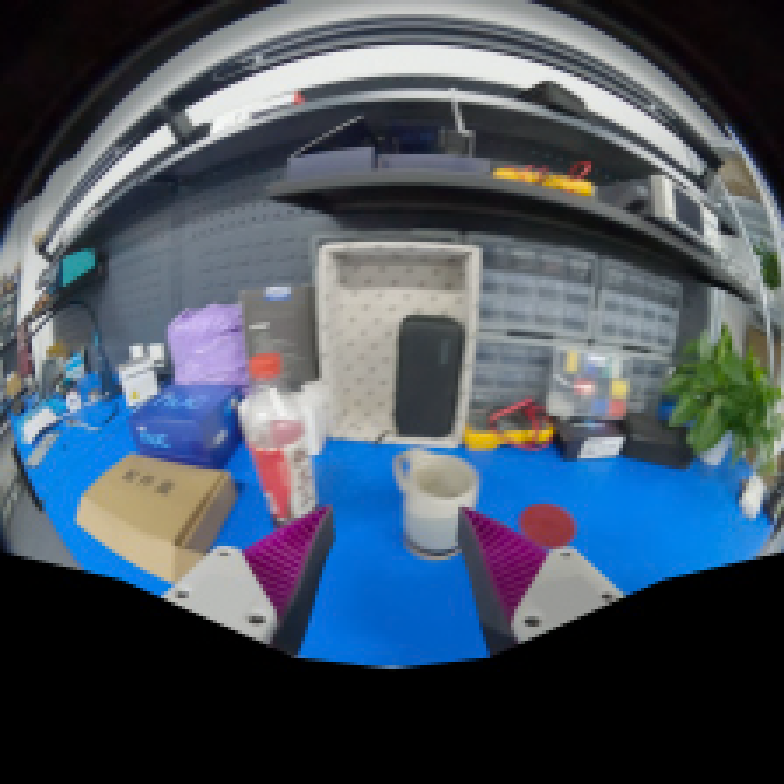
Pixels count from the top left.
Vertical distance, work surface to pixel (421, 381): 5.0 in.
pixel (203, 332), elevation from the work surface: 8.3 in.
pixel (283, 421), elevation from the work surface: 7.0 in.
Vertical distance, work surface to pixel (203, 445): 2.6 in.
